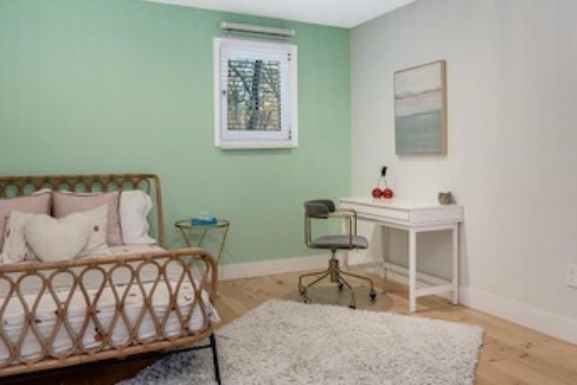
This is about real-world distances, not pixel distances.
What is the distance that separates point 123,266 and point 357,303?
1.94 m

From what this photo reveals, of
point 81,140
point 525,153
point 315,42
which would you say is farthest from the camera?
point 315,42

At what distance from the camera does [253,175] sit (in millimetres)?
4705

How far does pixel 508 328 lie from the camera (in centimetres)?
333

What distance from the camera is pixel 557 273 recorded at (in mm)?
3135

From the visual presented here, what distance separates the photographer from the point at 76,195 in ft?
12.2

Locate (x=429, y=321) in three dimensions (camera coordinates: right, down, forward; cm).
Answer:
(90, 81, 343)

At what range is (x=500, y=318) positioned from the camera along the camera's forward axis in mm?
3529

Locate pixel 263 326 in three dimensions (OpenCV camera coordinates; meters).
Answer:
(-0.15, 0.82, 3.36)

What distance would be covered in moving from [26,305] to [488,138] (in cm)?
290

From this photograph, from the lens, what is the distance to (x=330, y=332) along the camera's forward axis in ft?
10.7

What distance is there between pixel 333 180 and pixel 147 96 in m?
1.93

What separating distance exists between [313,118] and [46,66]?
232cm

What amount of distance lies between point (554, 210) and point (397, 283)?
5.53 feet

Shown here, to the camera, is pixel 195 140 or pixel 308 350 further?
pixel 195 140

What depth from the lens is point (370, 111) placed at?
484 centimetres

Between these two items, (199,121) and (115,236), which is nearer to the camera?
(115,236)

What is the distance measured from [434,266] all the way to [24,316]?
2948 mm

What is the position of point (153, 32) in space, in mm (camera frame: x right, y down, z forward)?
(-1103, -1318, 4224)

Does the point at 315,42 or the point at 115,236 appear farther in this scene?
the point at 315,42

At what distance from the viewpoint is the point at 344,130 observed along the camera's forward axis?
16.8ft

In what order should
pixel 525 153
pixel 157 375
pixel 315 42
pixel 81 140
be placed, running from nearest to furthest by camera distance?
pixel 157 375, pixel 525 153, pixel 81 140, pixel 315 42

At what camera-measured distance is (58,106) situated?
3953 millimetres
